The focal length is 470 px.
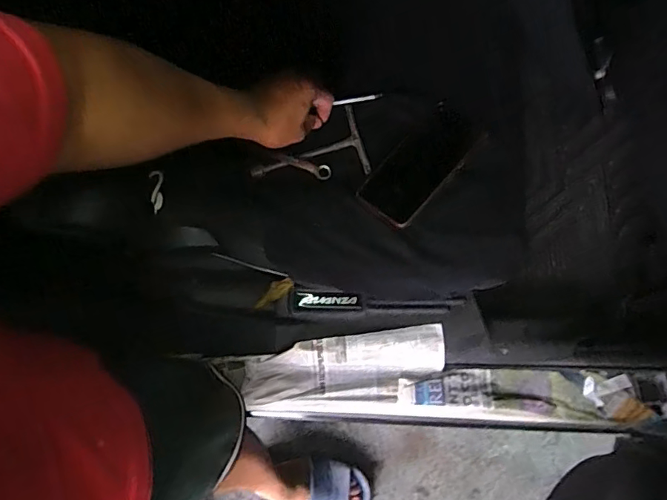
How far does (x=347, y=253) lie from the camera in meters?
0.564

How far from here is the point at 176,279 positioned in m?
0.745

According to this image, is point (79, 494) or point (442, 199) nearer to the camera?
point (79, 494)

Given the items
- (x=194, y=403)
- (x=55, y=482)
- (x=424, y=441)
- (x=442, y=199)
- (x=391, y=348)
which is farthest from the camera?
(x=424, y=441)

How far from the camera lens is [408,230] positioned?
1.746 feet

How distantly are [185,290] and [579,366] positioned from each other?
0.651 m

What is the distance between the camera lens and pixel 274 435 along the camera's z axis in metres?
1.162

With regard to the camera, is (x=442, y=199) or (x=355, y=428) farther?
(x=355, y=428)

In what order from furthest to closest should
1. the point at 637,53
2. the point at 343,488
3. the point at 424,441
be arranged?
1. the point at 424,441
2. the point at 343,488
3. the point at 637,53

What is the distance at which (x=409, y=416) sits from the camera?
0.818 meters

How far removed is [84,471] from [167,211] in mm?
339

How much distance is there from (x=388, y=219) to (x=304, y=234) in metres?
0.108

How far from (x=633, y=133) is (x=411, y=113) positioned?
0.600m

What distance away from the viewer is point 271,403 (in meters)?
0.812

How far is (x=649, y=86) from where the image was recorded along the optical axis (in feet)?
2.944

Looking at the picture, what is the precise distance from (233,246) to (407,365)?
37.6cm

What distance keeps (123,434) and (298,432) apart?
31.01 inches

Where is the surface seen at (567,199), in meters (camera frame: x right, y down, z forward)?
(0.478, -0.103, 0.956)

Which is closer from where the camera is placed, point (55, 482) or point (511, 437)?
point (55, 482)

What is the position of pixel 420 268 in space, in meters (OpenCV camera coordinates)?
(0.103, 0.022, 0.557)

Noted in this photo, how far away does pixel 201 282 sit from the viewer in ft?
2.550

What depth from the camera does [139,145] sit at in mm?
381

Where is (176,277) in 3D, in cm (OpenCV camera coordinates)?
(-24.4, 4.3, 73.5)
